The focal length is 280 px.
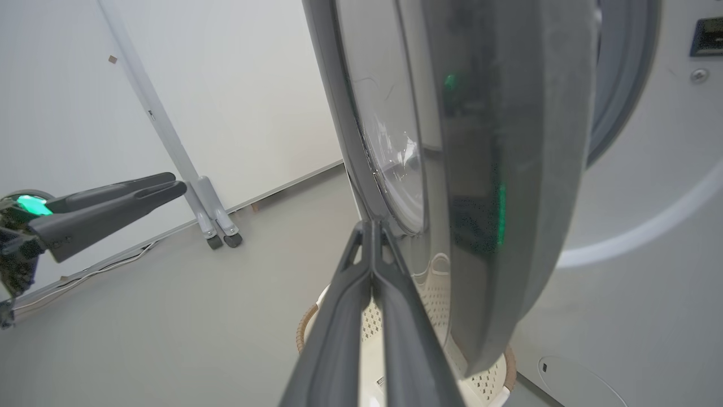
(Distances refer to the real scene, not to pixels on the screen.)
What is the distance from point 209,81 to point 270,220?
59.1 centimetres

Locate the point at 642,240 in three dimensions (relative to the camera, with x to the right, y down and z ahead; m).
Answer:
(0.222, 0.014, 0.207)

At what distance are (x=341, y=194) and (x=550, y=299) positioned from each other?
94.3 cm

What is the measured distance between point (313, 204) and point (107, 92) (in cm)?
84.1

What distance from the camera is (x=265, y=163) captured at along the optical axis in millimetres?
1267

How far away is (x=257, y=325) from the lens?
66.3 centimetres

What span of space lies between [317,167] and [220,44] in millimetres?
609

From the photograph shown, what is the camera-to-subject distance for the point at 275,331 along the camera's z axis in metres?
0.633

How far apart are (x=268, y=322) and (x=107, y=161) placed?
966 mm

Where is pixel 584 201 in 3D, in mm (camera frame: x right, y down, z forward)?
(204, -20, 245)

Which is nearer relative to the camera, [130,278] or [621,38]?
[621,38]

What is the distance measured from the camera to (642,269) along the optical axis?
21.7cm

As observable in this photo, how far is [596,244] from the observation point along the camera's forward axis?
0.781 feet

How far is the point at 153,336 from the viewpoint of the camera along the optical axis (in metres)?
0.715

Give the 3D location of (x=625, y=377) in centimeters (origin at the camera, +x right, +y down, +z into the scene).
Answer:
(28.0, 16.3, 27.3)

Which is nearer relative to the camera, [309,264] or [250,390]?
[250,390]

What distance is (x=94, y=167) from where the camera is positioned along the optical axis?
3.375 feet

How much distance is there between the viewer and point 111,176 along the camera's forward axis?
1.052 metres

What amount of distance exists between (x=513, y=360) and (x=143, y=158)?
1.357 m

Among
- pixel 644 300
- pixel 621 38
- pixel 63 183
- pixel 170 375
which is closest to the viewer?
pixel 621 38

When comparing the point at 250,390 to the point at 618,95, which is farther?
the point at 250,390

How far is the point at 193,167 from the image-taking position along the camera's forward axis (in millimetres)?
1161

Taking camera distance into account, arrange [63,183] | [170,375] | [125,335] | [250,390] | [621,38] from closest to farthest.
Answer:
[621,38] < [250,390] < [170,375] < [125,335] < [63,183]
